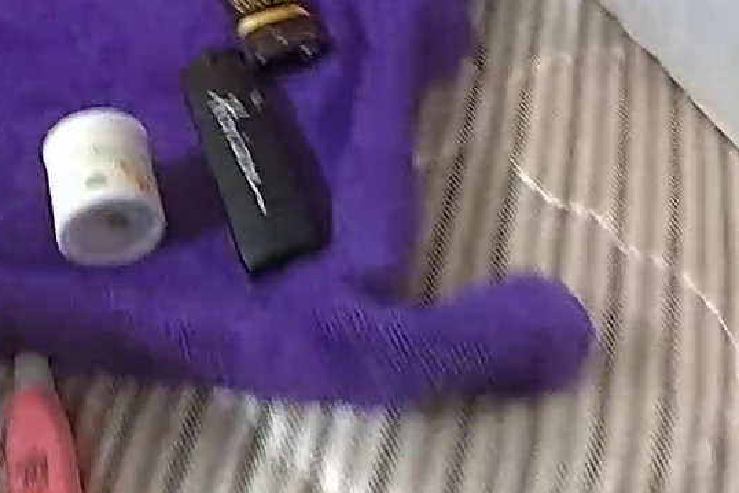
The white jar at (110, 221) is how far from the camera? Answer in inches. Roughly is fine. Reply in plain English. The white jar at (110, 221) lies at roughly 8 inches from the camera.
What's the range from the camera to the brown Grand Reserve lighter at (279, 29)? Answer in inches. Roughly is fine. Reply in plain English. From the viewpoint of this photo, the brown Grand Reserve lighter at (279, 29) is 10 inches away.
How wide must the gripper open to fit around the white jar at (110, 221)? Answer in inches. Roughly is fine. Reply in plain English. The white jar at (110, 221) measures 1 inch across.
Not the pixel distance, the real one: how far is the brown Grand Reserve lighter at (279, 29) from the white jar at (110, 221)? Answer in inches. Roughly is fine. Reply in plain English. A string stretched from the brown Grand Reserve lighter at (279, 29) to the white jar at (110, 221) would measure 4 inches.
